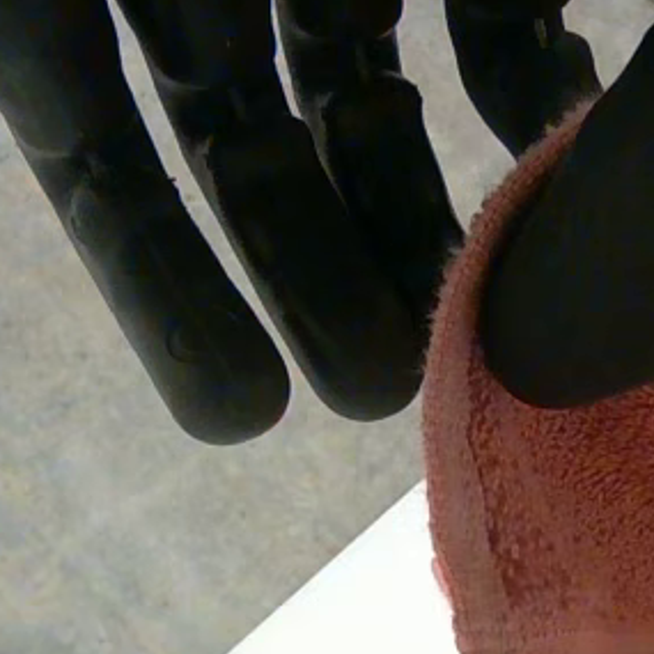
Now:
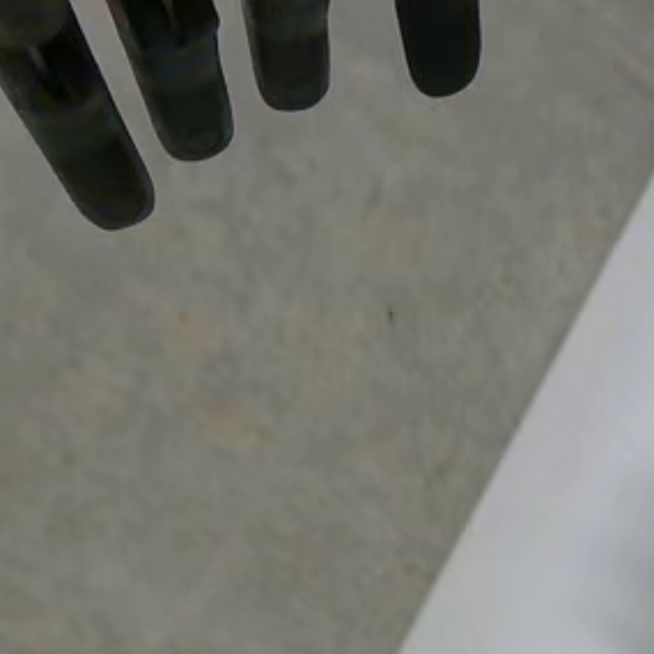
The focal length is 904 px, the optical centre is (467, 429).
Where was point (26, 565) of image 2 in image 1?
[16, 426]
